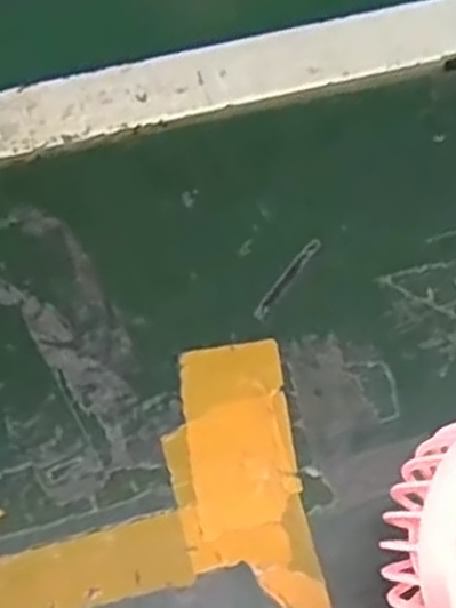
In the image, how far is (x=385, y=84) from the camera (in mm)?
461

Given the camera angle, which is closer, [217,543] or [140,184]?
[217,543]

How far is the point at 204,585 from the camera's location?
343 mm

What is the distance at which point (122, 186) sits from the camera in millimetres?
442

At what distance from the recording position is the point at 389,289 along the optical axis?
408 mm

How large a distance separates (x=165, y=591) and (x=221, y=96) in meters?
0.248

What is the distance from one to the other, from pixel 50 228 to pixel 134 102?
79 millimetres

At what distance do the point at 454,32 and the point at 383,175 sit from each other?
9.0 cm

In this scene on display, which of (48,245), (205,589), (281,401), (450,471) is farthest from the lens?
(48,245)

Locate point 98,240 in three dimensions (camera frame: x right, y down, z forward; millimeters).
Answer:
(-60, -29, 428)

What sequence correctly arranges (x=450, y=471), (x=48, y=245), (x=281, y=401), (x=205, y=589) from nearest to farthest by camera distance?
(x=450, y=471)
(x=205, y=589)
(x=281, y=401)
(x=48, y=245)

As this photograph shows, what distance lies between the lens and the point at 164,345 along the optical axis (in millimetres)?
400

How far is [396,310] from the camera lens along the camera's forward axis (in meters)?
0.403

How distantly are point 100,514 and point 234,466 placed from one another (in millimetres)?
59

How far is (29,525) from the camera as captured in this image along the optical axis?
36.1 centimetres

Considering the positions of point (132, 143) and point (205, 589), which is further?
point (132, 143)

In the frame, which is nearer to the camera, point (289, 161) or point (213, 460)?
point (213, 460)

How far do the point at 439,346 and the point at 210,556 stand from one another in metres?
0.139

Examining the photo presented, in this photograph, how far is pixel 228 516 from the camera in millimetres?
357

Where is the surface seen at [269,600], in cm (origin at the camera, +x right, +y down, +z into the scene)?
(1.6, 11.8, 33.8)

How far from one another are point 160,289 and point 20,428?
0.090 metres

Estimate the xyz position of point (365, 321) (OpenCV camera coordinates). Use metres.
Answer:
(0.063, 0.008, 0.401)

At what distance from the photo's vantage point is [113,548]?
0.352m
